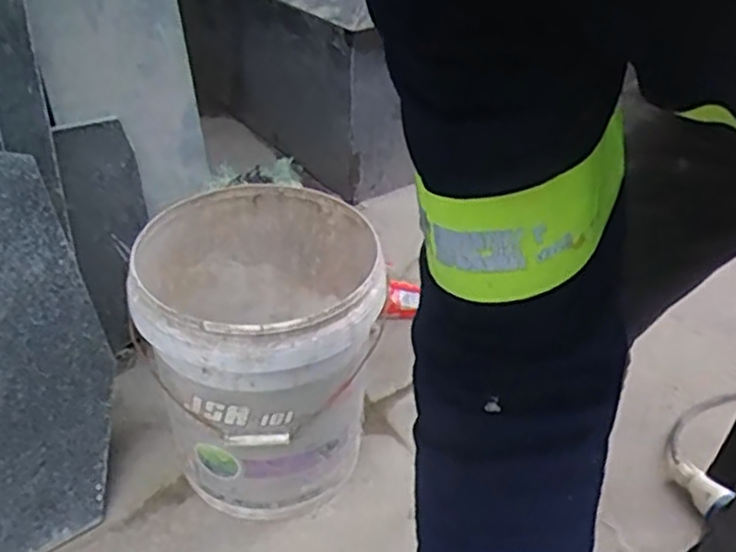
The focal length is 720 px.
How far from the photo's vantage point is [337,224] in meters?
1.015

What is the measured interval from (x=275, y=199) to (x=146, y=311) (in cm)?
28.6

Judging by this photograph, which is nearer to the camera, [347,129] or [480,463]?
[480,463]

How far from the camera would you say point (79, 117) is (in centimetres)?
113.6

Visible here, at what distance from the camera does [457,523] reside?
1.072ft

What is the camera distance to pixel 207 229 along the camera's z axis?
1025 millimetres

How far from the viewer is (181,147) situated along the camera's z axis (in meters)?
1.252

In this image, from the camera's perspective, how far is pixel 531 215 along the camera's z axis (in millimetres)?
292

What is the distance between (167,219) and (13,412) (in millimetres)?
328

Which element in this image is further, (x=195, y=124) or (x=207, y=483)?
(x=195, y=124)

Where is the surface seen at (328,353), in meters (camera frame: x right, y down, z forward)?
(-0.045, 0.088, 0.820)

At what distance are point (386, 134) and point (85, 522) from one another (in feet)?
3.477

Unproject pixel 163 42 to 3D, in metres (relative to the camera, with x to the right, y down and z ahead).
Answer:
(-0.337, -0.385, 1.187)

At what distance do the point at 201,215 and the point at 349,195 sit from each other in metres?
0.750

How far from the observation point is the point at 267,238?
107.1 centimetres

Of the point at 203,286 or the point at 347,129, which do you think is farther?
the point at 347,129

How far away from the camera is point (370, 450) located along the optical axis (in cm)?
111.8

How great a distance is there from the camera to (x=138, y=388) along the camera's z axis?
120.3cm

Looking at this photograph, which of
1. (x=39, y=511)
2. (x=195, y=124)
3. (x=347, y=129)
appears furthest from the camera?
(x=347, y=129)

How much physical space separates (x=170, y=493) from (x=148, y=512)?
43mm

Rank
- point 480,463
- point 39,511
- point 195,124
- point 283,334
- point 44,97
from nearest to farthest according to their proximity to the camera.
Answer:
point 480,463 < point 283,334 < point 39,511 < point 44,97 < point 195,124

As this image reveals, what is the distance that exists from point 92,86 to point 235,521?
70.4 centimetres

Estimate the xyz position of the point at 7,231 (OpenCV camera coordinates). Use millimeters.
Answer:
(-488, -60, 969)
